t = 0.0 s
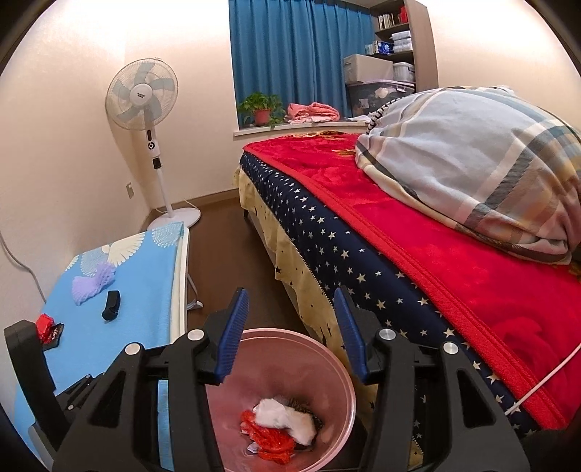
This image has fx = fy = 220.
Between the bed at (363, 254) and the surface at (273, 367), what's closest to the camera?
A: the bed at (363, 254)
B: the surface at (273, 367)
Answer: A: the bed at (363, 254)
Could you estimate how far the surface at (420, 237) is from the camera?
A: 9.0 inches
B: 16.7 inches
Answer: A: 9.0 inches
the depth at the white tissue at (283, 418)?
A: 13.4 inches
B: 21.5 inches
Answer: A: 13.4 inches
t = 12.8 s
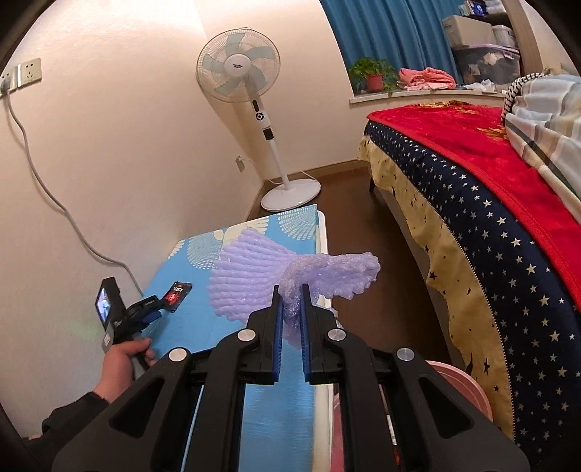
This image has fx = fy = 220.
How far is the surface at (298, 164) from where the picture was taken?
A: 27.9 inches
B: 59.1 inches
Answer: B: 59.1 inches
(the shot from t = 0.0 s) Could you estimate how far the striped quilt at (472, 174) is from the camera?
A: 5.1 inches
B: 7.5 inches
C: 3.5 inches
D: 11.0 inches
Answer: B: 7.5 inches
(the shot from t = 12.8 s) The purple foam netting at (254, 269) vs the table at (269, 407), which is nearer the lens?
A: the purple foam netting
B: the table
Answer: A: the purple foam netting
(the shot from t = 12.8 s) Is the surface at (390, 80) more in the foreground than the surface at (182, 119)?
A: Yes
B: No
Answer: B: No
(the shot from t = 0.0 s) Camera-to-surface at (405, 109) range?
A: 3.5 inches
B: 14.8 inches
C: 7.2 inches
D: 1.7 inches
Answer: B: 14.8 inches
